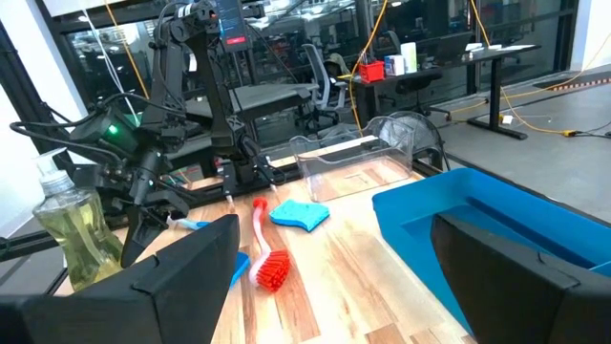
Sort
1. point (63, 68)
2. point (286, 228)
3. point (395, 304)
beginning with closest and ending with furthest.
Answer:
point (395, 304)
point (286, 228)
point (63, 68)

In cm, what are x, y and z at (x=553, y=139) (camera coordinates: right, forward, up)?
(208.8, 264.8, 27.4)

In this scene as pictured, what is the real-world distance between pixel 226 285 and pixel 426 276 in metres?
0.349

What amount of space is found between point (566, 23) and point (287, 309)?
576.0 cm

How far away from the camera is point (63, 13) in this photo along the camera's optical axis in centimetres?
302.5

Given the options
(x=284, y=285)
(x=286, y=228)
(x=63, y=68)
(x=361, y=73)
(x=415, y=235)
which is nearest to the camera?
(x=284, y=285)

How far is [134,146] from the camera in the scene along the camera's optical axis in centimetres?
47.9

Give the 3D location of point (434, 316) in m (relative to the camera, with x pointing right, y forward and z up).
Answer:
(0.141, 0.352, -0.166)

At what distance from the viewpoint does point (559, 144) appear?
99.79 inches

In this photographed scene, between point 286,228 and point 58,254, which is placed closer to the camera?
point 286,228

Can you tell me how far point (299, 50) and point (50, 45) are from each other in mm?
2541

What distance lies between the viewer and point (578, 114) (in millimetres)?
2998

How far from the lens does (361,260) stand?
0.462m

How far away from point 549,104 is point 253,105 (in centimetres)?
368.1

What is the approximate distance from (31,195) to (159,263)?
403.6 centimetres

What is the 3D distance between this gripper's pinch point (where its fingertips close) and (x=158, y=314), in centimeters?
6.5

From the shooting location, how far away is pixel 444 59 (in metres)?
2.624

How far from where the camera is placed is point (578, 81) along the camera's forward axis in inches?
154.27

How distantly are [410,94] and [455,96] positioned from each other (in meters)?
1.138

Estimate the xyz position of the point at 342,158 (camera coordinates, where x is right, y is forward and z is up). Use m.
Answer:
(0.082, 0.836, 0.037)

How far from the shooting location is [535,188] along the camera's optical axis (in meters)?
2.041

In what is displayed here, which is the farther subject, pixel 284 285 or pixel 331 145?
pixel 331 145

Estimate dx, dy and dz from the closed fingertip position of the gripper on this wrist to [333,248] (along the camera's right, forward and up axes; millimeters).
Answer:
(25, 390, -106)

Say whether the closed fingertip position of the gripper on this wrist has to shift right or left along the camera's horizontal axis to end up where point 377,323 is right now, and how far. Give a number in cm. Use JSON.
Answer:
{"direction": "right", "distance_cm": 6.6}

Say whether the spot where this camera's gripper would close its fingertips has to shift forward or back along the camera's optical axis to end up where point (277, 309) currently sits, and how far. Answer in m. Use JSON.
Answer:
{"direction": "forward", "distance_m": 0.295}

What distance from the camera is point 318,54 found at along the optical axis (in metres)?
3.201

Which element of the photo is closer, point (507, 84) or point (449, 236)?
point (449, 236)
